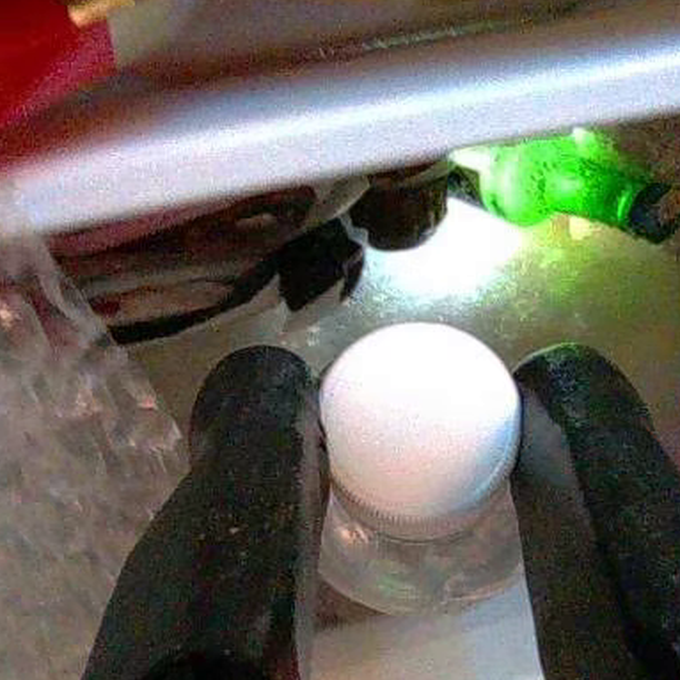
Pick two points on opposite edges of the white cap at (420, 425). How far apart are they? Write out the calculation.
Actual size ≈ 2.9 cm
Edges: (420, 324), (420, 538)
Size in pixels = 538 - 324 = 214 px
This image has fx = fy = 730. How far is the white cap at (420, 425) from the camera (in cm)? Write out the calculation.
Distance = focal length * actual size / size in pixels = 730 * 2.9 / 214 = 9.9 cm
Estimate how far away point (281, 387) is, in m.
0.09
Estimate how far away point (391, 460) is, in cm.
9.1
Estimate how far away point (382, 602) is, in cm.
11.1
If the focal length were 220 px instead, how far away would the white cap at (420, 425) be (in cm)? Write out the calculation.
Distance = focal length * actual size / size in pixels = 220 * 2.9 / 214 = 3.0 cm
